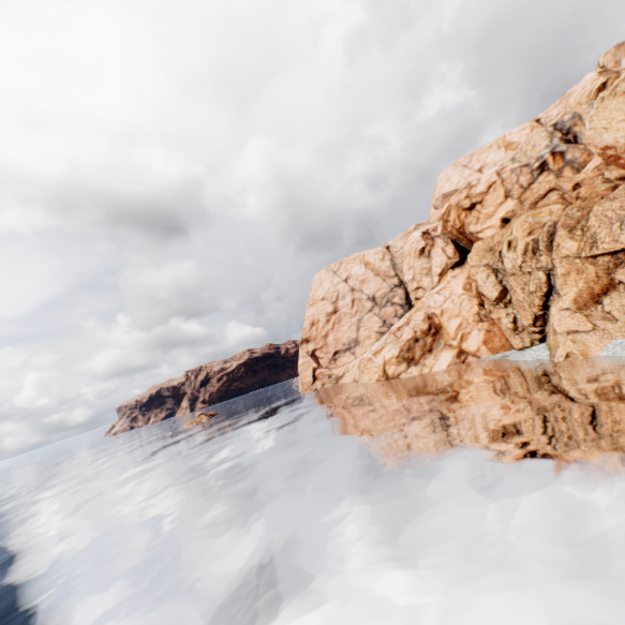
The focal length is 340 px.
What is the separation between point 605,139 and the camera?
118 ft

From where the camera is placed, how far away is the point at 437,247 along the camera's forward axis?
61.4 m

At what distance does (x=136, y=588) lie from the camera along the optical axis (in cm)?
1599

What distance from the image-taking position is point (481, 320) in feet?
157

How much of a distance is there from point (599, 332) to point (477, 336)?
16798 mm

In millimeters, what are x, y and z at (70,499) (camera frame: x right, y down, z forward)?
(-29583, 22771, 41415)

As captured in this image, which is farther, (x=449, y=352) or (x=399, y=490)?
(x=449, y=352)

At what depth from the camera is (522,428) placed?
64.8 ft

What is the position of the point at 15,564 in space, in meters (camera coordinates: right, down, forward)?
(-21.60, 18.32, 24.63)

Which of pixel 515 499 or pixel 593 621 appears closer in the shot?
pixel 593 621

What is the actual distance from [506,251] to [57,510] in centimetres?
5742

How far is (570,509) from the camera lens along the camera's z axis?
11932mm

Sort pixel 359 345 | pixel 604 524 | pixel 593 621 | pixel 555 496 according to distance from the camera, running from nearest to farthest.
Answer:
pixel 593 621 < pixel 604 524 < pixel 555 496 < pixel 359 345

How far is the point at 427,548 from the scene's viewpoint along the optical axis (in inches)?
485

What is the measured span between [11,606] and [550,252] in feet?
160

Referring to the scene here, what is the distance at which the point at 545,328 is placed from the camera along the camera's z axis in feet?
118

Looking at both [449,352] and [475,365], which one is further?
[449,352]

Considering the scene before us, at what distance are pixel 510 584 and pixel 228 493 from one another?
782 inches

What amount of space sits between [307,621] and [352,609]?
1.47 metres

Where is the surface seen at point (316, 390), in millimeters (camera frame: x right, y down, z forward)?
(783, 15356, 67279)

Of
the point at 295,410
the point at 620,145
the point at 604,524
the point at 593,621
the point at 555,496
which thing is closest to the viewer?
the point at 593,621

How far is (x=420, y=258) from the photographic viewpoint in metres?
63.5

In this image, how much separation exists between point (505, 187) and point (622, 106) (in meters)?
18.4
